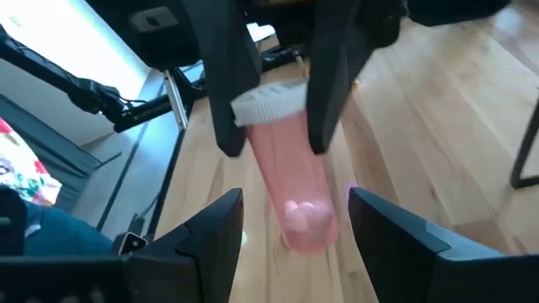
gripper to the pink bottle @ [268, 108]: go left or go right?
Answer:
left
